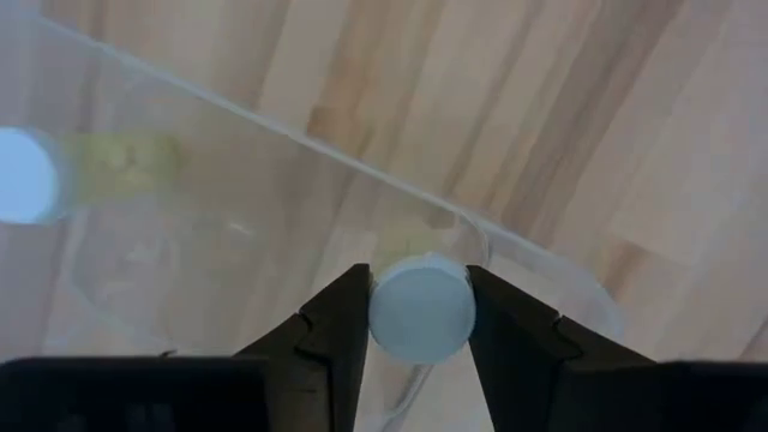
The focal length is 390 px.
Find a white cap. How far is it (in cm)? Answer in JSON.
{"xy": [423, 299], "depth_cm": 9.1}
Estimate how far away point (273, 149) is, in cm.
16.1
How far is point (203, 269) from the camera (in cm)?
17.4
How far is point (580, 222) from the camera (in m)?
0.172
